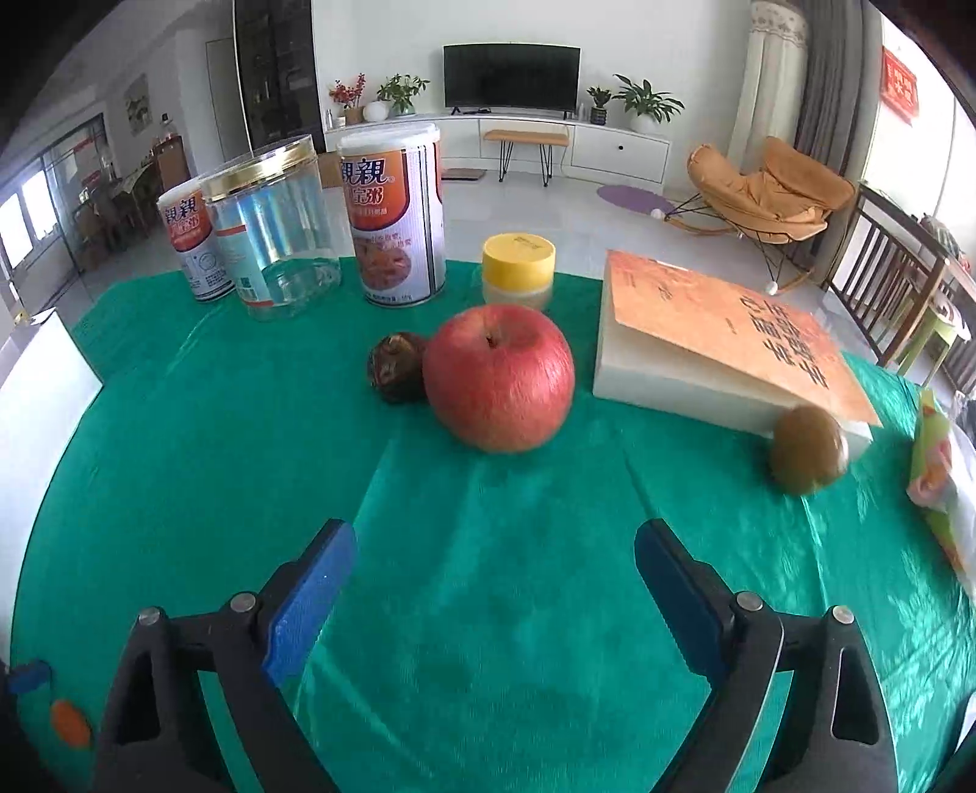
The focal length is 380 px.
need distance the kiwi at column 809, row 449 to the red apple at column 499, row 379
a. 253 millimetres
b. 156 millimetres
b
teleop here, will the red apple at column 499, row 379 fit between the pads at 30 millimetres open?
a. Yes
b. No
b
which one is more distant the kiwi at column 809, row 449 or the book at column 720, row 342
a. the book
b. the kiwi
a
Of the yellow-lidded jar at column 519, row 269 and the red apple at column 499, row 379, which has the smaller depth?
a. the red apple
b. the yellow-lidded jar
a
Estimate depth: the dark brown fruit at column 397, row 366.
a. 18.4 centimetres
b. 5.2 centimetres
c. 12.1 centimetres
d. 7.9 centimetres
a
